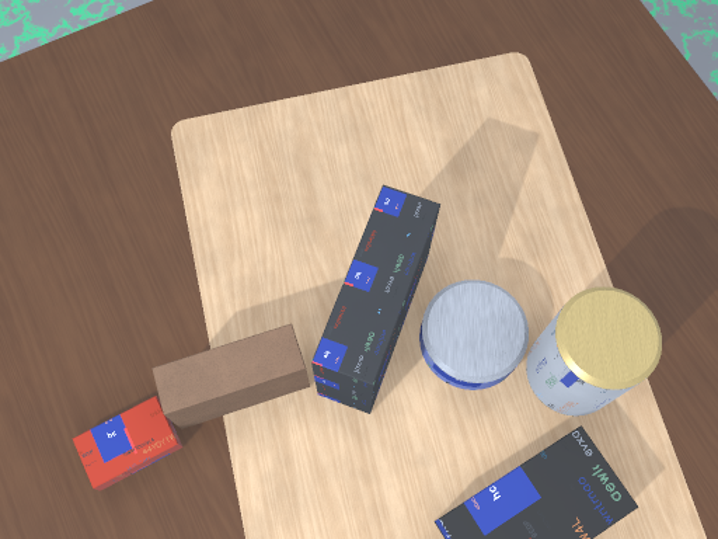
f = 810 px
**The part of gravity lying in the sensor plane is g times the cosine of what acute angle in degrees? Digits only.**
70

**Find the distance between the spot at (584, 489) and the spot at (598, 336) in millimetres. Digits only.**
120

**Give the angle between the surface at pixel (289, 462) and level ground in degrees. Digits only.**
0

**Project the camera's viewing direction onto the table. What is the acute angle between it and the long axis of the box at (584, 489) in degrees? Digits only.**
57

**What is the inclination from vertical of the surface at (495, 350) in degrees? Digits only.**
90

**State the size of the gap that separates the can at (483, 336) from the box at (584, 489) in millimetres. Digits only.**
62

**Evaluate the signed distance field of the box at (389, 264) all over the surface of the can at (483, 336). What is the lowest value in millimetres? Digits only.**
14

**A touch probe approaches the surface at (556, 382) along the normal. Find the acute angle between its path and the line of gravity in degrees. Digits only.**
90

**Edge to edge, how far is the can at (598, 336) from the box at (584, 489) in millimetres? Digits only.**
13

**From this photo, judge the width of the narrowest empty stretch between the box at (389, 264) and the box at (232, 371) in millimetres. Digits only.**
8

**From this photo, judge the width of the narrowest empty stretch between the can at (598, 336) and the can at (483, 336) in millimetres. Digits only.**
6

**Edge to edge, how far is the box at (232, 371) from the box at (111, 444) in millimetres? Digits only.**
5

